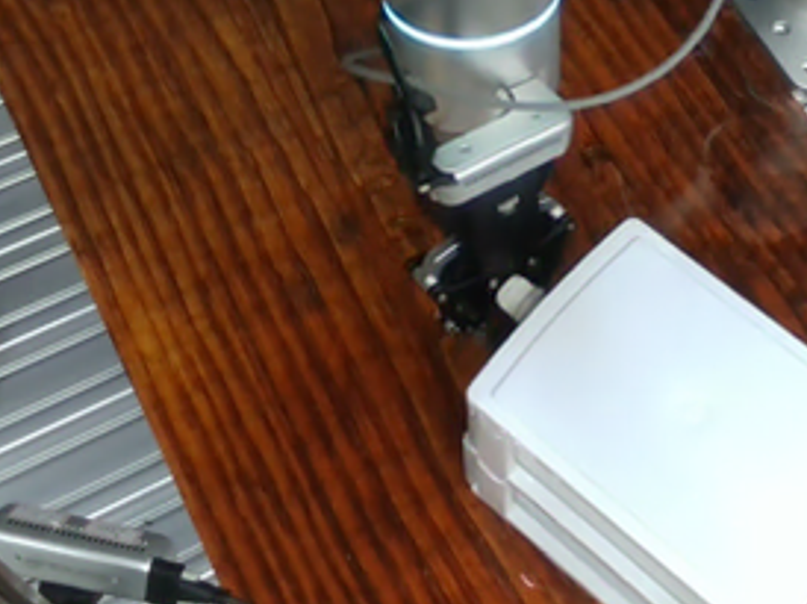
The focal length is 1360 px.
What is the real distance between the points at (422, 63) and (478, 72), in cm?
3.2
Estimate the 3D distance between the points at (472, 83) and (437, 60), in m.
0.023
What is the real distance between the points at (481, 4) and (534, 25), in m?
0.043
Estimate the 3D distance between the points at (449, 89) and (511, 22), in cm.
5.8
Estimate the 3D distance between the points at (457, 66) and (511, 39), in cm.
3.4
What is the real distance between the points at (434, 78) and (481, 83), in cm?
2.7
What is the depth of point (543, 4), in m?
0.727
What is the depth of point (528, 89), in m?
0.763
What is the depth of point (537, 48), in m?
0.747
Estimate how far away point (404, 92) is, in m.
0.784
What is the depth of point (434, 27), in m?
0.719
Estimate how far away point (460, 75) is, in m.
0.743
